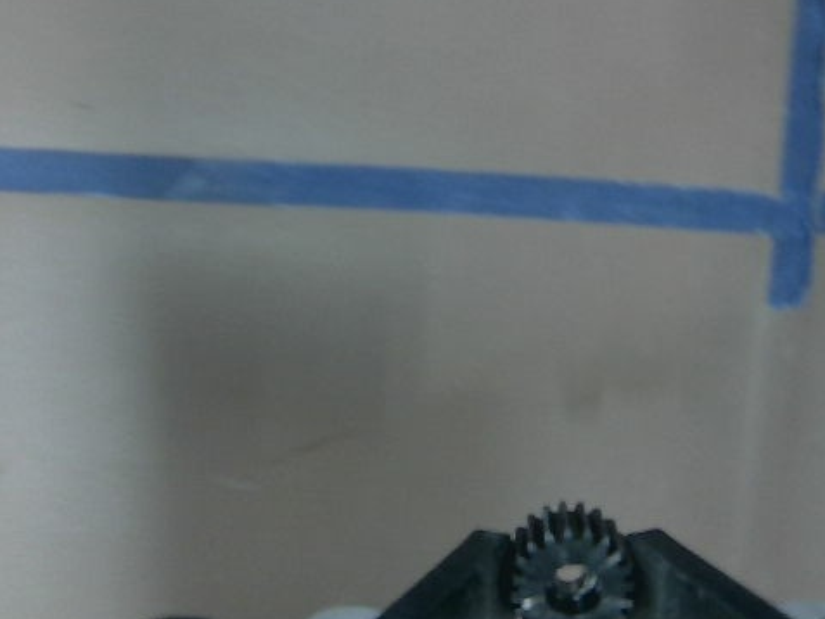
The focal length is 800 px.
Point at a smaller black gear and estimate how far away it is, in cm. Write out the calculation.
Position in the image: (575, 573)
Opposite edges: (512, 574), (632, 574)
Size in pixels = 632 - 512 = 120 px
Physical size: about 2.0 cm
Depth = focal length * physical size / size in pixels = 800 * 2.0 / 120 = 13.3 cm
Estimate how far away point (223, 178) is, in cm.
18.4
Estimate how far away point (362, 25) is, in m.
0.179
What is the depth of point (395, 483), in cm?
19.7
